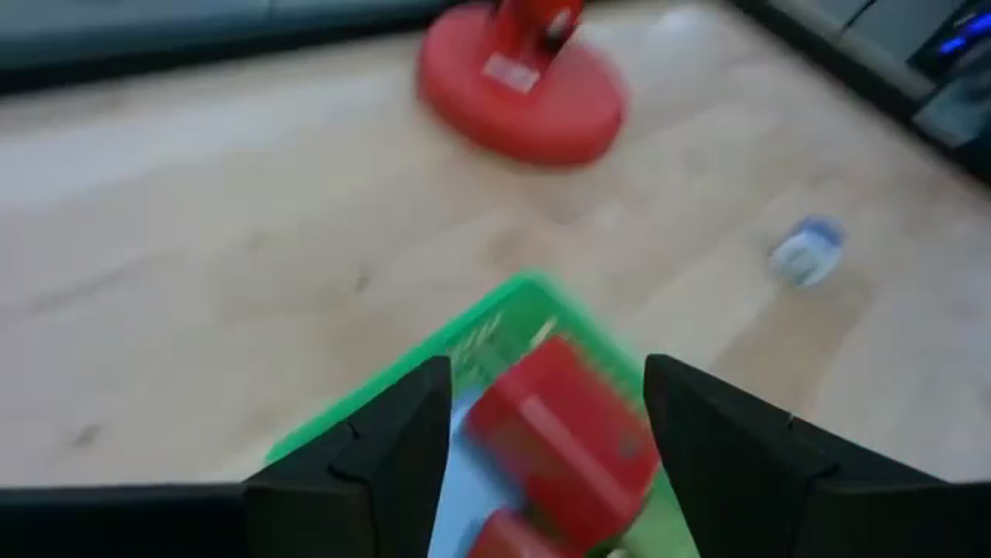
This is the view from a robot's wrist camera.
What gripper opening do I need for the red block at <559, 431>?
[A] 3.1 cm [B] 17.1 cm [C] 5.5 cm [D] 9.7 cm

C

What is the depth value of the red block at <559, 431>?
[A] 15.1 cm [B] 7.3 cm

A

